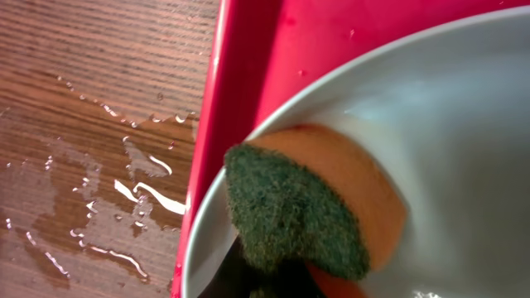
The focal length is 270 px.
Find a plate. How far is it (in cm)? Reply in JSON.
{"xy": [427, 99], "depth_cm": 7.9}
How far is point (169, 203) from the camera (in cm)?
11.4
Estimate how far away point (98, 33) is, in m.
0.103
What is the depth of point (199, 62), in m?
0.097
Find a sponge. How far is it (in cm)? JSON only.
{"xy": [315, 205], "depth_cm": 7.2}
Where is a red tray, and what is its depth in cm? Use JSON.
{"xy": [286, 40], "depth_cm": 8.8}
